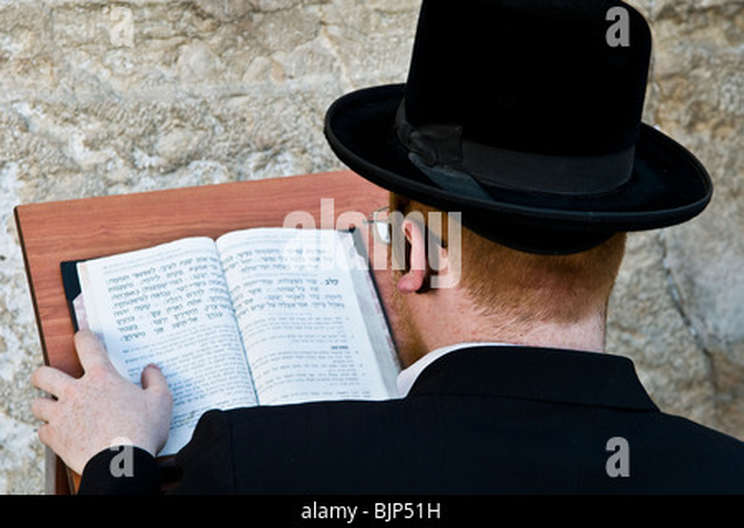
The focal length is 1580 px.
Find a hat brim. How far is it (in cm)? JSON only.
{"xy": [604, 214], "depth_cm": 128.6}
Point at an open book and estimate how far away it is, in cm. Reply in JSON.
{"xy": [242, 321], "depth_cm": 149.6}
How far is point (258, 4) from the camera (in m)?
1.924
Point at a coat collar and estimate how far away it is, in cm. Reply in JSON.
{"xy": [538, 376], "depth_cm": 130.2}
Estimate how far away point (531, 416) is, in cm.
128.8
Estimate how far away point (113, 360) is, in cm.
144.0
